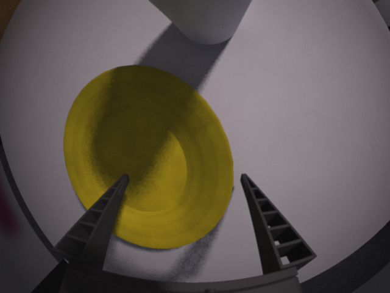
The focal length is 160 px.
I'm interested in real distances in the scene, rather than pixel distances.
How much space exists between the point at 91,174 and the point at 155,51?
0.166 metres

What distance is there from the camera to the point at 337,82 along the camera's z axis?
11.3 cm

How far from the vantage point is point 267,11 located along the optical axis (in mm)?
110

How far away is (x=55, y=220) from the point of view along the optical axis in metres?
0.249

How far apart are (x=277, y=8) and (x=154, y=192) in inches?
9.60

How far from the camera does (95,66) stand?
0.151 metres

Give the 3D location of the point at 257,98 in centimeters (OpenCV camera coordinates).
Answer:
(5.7, -4.4, 13.4)

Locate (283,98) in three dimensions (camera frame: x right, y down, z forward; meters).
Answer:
(0.082, -0.045, 0.130)

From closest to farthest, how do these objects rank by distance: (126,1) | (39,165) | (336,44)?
(336,44) → (126,1) → (39,165)

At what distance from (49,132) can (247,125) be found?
295 mm

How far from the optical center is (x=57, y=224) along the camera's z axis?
0.823ft

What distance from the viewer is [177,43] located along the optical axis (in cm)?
13.3

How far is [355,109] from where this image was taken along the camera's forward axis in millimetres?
114

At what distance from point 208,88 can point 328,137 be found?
0.449 feet

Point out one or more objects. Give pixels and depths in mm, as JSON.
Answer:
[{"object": "plate", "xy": [154, 154], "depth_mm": 158}]

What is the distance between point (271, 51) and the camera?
12.1cm

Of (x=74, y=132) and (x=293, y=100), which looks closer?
(x=293, y=100)

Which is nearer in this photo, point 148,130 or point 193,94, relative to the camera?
point 193,94
